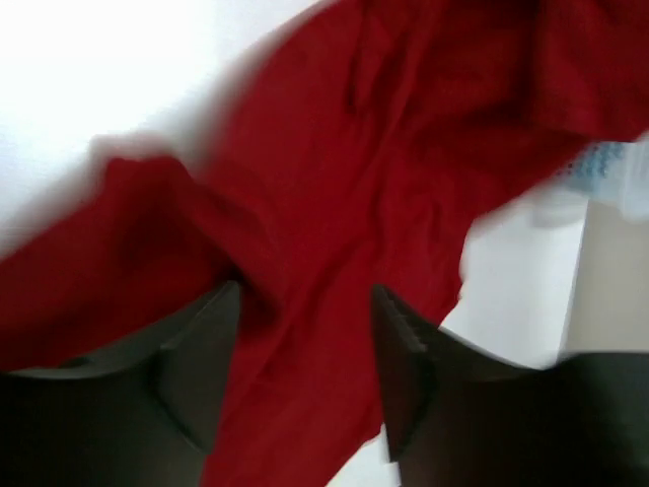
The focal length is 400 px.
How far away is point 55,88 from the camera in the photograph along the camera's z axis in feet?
0.590

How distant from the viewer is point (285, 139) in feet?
0.782

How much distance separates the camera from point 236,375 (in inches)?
9.81

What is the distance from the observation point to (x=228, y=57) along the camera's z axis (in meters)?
0.230

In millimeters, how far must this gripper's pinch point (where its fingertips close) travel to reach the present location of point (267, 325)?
113

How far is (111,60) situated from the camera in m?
0.192

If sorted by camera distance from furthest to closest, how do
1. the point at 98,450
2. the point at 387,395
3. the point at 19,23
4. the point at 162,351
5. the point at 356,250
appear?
the point at 356,250 > the point at 19,23 > the point at 387,395 > the point at 162,351 > the point at 98,450

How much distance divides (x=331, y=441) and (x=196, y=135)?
26.8cm

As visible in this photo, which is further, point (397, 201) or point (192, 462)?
point (397, 201)

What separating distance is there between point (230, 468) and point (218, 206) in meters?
0.186

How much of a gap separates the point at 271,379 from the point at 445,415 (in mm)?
235

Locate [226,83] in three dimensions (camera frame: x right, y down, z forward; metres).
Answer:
(-0.053, -0.095, 0.231)

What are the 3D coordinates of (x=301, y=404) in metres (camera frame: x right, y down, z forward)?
(-0.012, 0.121, 0.306)

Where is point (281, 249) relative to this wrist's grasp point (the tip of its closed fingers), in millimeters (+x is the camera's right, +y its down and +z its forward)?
(-17, -16, 102)

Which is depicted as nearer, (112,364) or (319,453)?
(112,364)

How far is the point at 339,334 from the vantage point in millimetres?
318

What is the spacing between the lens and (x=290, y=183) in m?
0.248

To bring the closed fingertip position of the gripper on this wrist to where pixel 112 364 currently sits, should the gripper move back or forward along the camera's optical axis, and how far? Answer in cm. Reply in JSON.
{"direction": "back", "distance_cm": 7.6}

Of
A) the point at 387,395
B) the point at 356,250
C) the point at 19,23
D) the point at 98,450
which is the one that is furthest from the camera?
the point at 356,250

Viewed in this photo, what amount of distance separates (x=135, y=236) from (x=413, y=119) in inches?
9.08

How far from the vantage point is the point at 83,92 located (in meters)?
0.187

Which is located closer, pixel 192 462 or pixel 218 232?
pixel 192 462

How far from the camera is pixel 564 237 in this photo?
0.641 m

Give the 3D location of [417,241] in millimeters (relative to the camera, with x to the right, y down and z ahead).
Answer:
(92, -5, 363)

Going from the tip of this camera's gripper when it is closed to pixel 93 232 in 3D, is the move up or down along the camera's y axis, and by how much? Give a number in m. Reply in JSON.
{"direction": "up", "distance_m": 0.023}

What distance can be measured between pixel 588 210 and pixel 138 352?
83.9cm

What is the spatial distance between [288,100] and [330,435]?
267 millimetres
